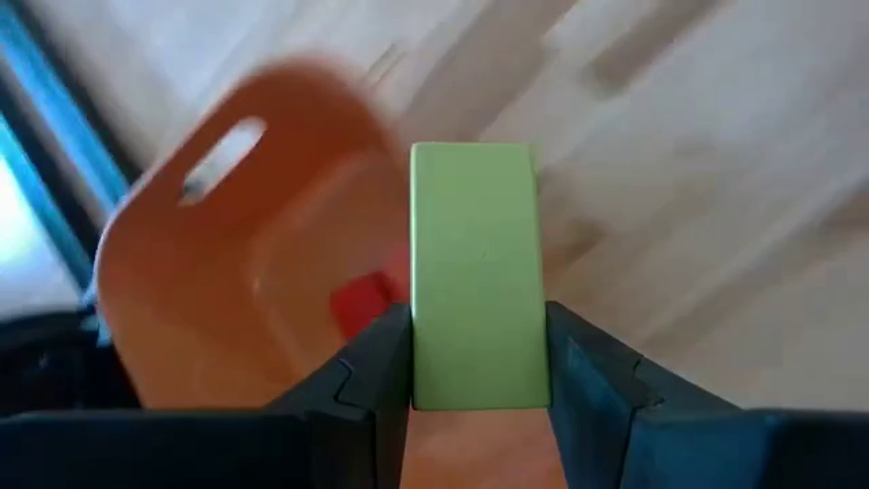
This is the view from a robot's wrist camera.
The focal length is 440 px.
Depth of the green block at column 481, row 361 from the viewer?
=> Estimated at 9.3 cm.
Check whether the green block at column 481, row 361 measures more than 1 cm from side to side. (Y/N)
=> Y
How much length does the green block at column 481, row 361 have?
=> 6.0 cm or so.
